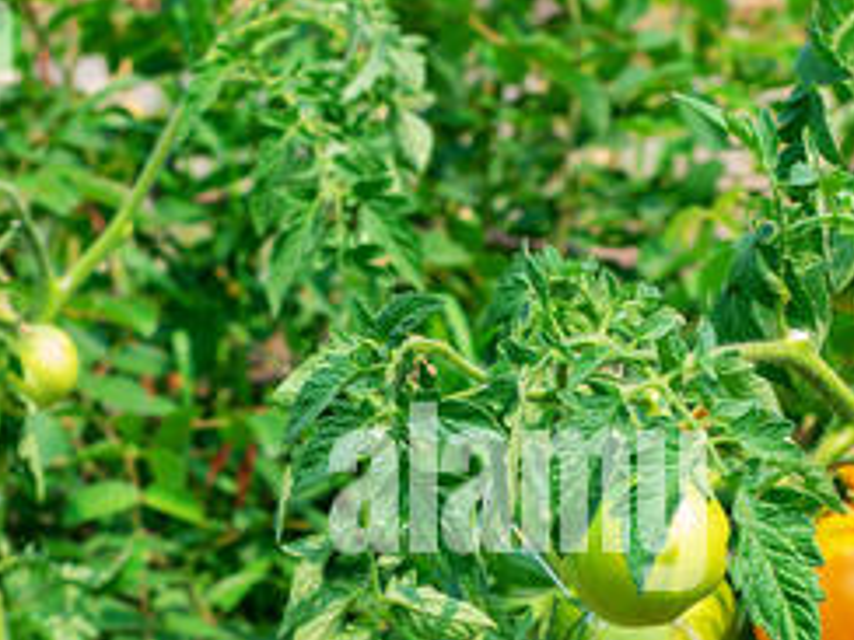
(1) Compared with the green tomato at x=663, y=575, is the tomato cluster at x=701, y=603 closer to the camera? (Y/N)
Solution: N.
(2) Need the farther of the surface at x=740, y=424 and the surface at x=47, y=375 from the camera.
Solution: The surface at x=47, y=375.
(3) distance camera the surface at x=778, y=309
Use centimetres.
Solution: Around 110.7cm.
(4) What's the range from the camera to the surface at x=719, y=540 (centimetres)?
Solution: Around 102.9cm.
